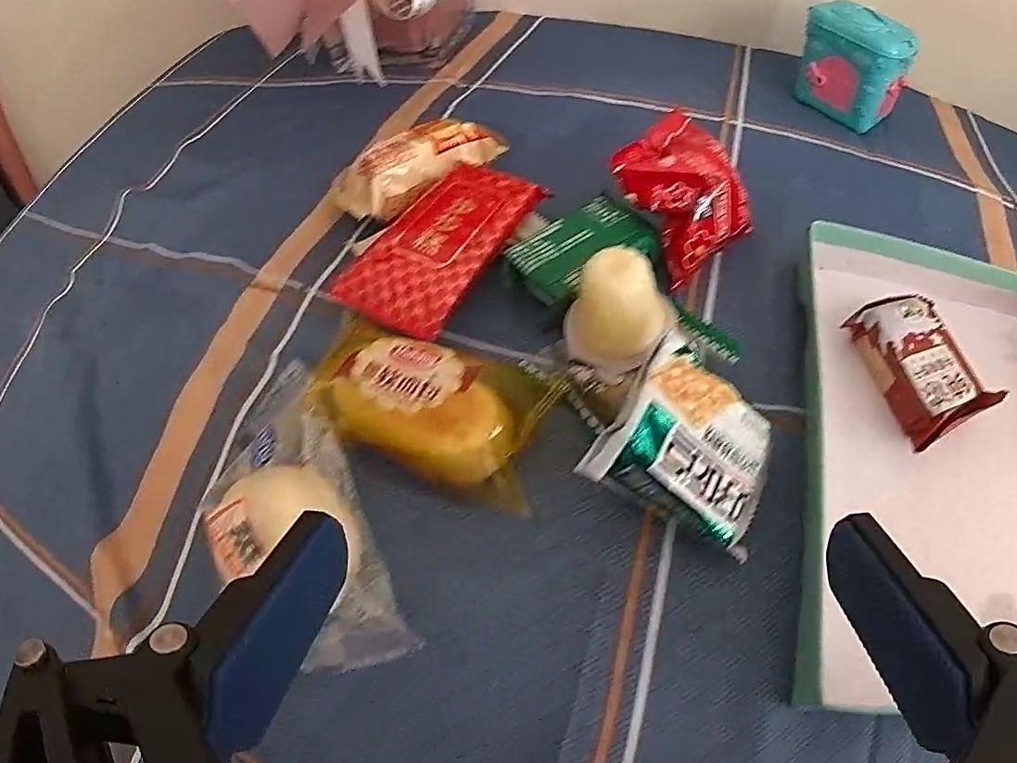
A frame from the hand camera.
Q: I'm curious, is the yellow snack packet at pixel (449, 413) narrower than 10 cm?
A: Yes
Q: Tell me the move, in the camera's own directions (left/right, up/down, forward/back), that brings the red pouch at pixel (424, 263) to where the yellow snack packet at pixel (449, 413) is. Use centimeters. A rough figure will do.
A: Right 3 cm / down 6 cm / back 6 cm
